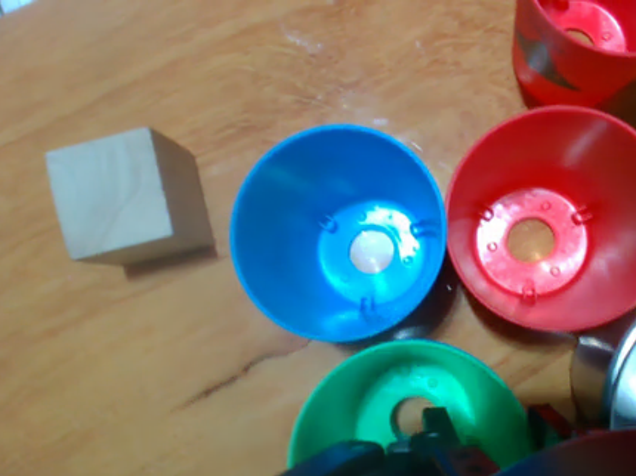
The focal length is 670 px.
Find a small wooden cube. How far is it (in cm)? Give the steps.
Position in the image: (124, 176)
Edge pixels: (57, 214), (198, 181)
Size in the image = √((198 − 57)² + (214 − 181)²) = 145 px
True size ≈ 6.4 cm
Depth = focal length × true size ÷ size in the image = 670 × 6.4 ÷ 145 = 29.6 cm
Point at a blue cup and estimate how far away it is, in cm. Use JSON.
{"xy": [337, 216], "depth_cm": 32.3}
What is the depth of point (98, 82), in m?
0.339
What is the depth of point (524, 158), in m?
0.278
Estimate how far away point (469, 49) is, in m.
0.324
